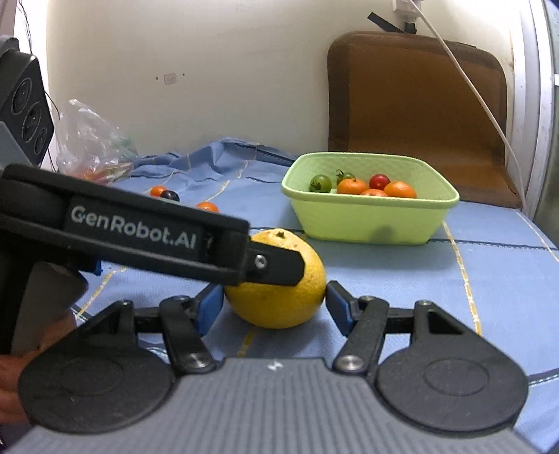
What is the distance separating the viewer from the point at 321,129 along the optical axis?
483 mm

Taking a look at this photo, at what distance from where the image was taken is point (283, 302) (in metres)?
0.135

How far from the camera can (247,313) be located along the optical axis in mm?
144

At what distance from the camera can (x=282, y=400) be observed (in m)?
0.044

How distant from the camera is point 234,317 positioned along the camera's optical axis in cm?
17.5

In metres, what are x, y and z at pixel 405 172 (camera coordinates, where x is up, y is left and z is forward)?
(0.073, -0.186, 0.328)

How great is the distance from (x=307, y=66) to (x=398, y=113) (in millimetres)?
190

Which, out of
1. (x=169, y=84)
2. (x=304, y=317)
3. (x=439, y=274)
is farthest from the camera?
(x=169, y=84)

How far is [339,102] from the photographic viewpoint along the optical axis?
0.430 meters

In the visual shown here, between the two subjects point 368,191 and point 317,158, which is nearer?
point 368,191

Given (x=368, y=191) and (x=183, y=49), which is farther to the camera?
(x=183, y=49)

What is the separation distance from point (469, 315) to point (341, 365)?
0.519 feet

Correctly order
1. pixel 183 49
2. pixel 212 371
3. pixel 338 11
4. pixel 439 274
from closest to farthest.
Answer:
1. pixel 212 371
2. pixel 439 274
3. pixel 338 11
4. pixel 183 49

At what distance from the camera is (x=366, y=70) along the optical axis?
1.242 ft

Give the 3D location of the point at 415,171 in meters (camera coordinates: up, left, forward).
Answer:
(0.073, -0.196, 0.314)

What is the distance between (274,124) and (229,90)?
0.122m

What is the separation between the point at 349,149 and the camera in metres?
0.469

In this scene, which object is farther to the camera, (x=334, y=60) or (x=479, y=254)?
(x=334, y=60)

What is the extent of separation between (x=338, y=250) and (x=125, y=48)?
2.261ft

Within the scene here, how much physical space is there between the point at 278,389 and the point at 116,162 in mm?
635

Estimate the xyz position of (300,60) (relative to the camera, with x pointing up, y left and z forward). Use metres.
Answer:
(0.312, -0.054, 0.423)

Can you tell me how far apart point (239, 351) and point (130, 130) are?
657mm

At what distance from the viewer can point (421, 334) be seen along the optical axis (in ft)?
0.211
